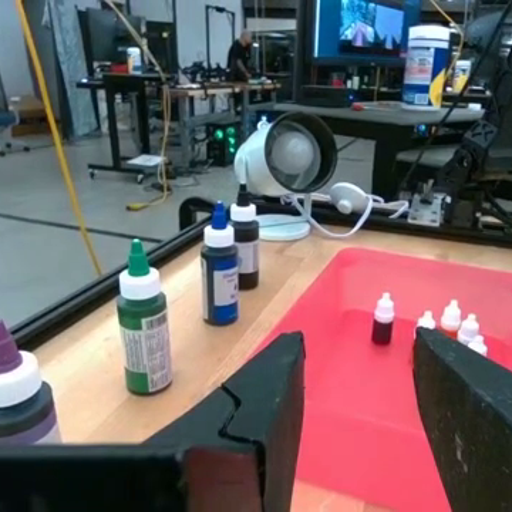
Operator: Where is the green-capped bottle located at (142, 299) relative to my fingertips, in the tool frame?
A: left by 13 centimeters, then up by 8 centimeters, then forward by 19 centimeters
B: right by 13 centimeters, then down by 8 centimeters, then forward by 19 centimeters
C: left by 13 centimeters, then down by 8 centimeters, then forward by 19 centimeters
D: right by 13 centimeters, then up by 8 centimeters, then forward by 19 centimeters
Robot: C
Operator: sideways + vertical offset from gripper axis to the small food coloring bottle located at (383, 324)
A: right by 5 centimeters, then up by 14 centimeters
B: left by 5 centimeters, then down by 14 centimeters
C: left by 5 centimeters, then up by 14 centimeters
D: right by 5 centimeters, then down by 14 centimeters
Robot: D
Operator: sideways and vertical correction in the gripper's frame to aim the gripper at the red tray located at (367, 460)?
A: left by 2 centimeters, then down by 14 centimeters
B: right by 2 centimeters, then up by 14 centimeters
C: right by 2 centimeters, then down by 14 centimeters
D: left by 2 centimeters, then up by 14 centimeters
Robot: C
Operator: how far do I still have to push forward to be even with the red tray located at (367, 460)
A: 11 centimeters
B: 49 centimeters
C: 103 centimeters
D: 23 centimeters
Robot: A
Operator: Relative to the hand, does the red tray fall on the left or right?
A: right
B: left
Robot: A
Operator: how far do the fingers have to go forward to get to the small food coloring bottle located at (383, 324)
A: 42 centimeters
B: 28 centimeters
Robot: B
